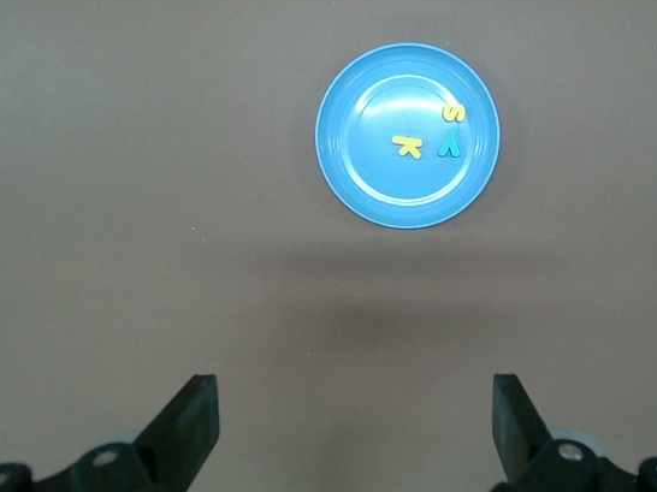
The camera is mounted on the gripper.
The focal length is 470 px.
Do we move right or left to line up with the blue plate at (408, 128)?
right
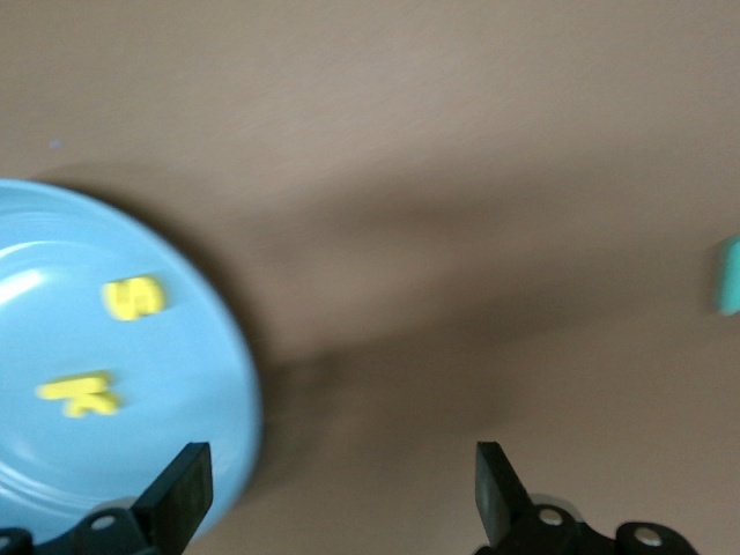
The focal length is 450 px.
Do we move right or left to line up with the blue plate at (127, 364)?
left
